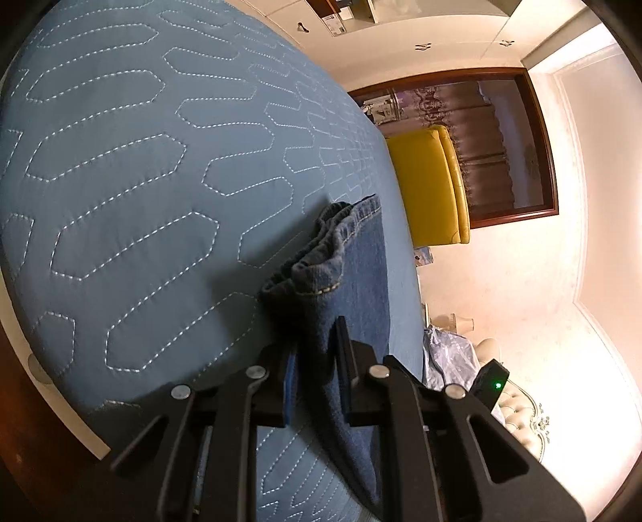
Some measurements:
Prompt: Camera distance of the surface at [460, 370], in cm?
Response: 131.4 cm

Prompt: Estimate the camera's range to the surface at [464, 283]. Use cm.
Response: 230.1 cm

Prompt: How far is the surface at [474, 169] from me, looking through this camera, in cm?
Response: 240.6 cm

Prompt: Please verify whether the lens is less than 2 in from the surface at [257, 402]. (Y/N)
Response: N

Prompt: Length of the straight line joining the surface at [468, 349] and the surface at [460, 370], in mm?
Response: 331 mm

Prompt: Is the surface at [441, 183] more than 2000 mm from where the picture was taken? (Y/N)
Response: N

